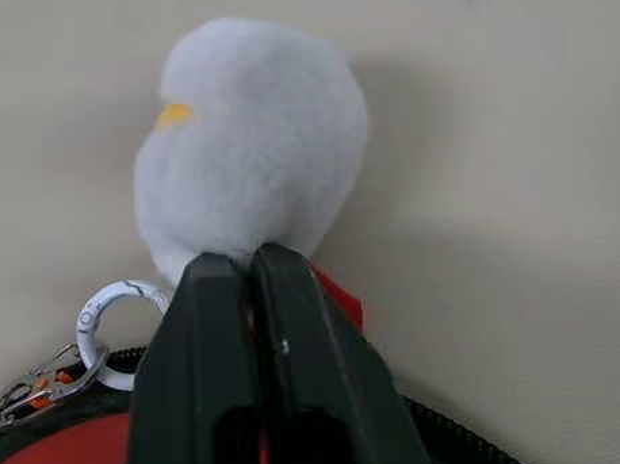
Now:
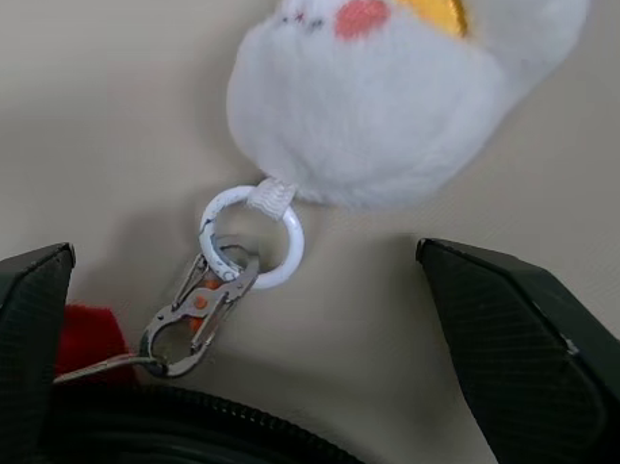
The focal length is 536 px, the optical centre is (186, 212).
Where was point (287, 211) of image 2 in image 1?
moved
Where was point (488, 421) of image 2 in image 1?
on the gripper
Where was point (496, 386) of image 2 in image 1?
on the gripper
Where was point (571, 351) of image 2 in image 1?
on the gripper
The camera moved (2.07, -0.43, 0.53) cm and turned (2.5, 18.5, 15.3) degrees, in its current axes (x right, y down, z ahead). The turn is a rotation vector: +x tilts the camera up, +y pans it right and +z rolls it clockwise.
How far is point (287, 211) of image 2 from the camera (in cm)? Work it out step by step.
Match in image 1: it moved, so can't triangulate
Estimated depth: about 11.3 cm
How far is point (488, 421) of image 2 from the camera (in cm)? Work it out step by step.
Match in image 1: it moves with the camera, so can't triangulate
Estimated depth: about 8.1 cm
